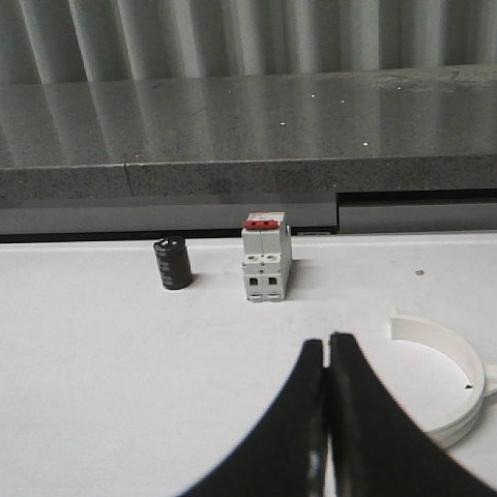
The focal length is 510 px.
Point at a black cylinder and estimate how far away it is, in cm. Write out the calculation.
Location: (170, 249)
Edges: (167, 237), (180, 288)
Apparent size = √((180 - 167)² + (288 - 237)²) = 53 px
Real size ≈ 5.2 cm
Distance from the camera = focal length × real size / apparent size = 510 × 5.2 / 53 = 50.0 cm
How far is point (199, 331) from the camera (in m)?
0.441
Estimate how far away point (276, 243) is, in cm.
46.7
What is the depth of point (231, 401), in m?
0.366
